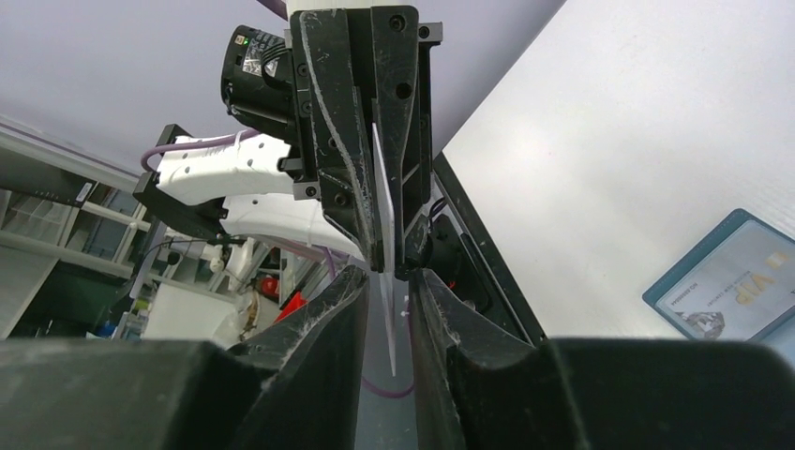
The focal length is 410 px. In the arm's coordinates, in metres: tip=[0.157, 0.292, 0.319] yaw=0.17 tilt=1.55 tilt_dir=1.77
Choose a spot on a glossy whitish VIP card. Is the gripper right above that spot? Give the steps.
Glossy whitish VIP card: pixel (724, 294)
Going straight down, the gripper lands at: (722, 405)
Offset right in the picture ≈ 0.040 m
Offset up in the picture ≈ 0.069 m
Picture right, in the arm's axes = (cos(yaw), sin(yaw)) = (cos(0.17), sin(0.17)) = (0.986, 0.169)
Picture up, in the arm's axes = (-sin(yaw), cos(yaw)) = (-0.169, 0.986)
Move = offset right * picture right + offset up * picture up = 0.040 * (0.986, 0.169) + 0.069 * (-0.169, 0.986) = (0.028, 0.075) m
Target = tip + move = (0.157, 0.292) + (0.028, 0.075) = (0.185, 0.367) m
Distance to move = sqrt(0.028^2 + 0.075^2) = 0.080 m
Lined up (within 0.02 m)? 0.080 >= 0.02, so no
